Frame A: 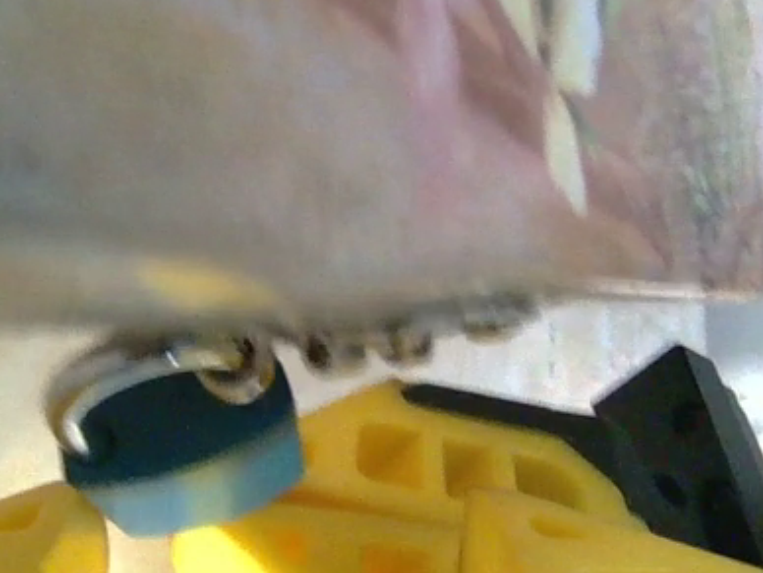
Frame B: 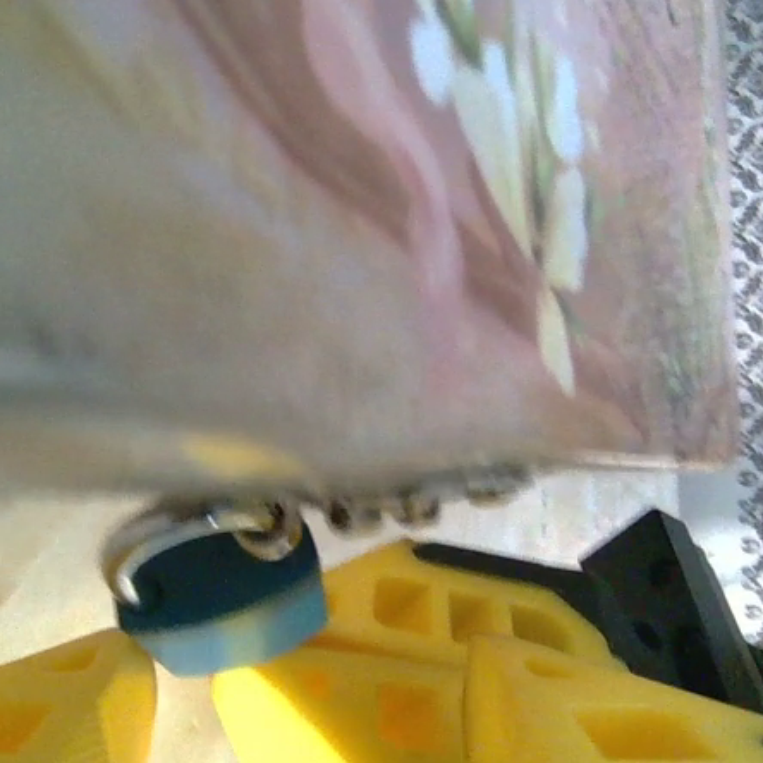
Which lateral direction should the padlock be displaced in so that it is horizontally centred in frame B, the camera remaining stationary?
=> right
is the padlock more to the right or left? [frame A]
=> left
